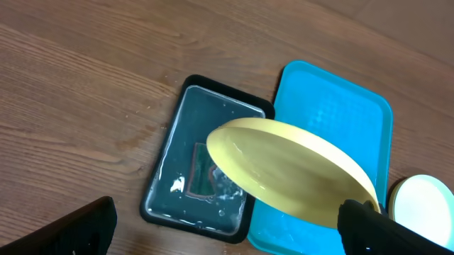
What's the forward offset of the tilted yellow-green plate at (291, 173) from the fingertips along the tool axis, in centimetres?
14.3
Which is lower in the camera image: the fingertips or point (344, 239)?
point (344, 239)
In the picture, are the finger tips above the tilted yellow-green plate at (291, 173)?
no
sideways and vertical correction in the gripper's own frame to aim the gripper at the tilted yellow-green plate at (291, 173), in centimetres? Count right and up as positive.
[7.3, -9.1]
